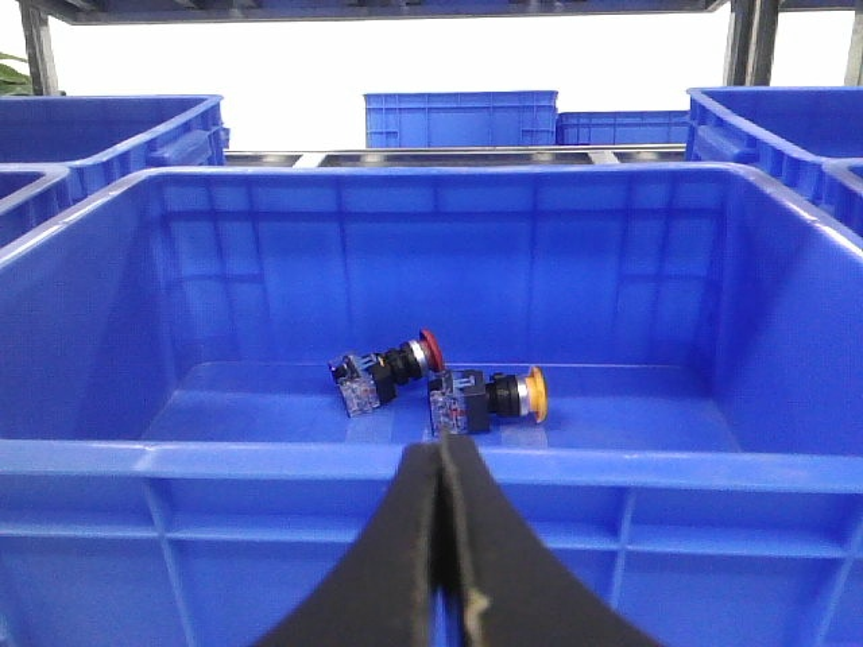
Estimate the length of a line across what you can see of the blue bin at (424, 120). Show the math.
Physical size ≈ 41.6 cm
Edges: (367, 121), (554, 118)
Apparent size = √((554 - 367)² + (121 - 118)²) = 187 px
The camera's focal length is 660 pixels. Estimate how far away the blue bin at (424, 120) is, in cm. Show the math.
Depth = focal length × physical size / apparent size = 660 × 41.6 / 187 = 146.8 cm
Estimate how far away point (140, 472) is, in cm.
18.7
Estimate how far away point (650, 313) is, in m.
0.503
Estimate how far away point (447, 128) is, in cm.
148.9
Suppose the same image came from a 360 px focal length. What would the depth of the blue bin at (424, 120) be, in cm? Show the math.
Depth = focal length × physical size / apparent size = 360 × 41.6 / 187 = 80.1 cm
